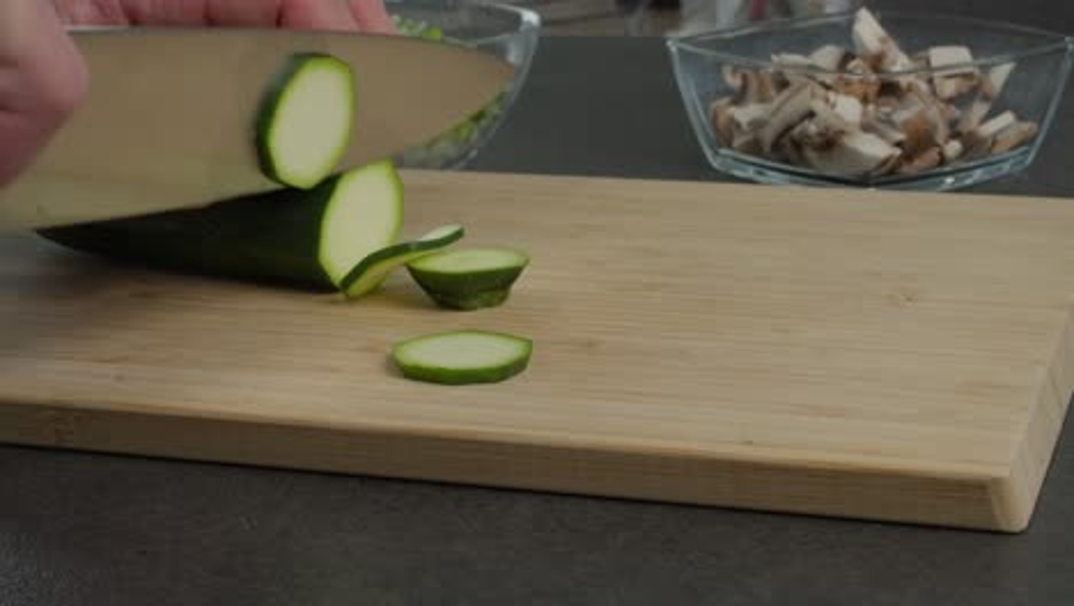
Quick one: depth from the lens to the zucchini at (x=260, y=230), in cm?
about 116.8 cm
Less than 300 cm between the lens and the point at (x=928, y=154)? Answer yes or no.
yes
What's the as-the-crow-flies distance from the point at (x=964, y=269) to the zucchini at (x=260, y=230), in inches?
about 10.1 in
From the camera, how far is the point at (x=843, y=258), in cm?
about 116.0 cm
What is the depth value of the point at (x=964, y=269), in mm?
about 1140 mm
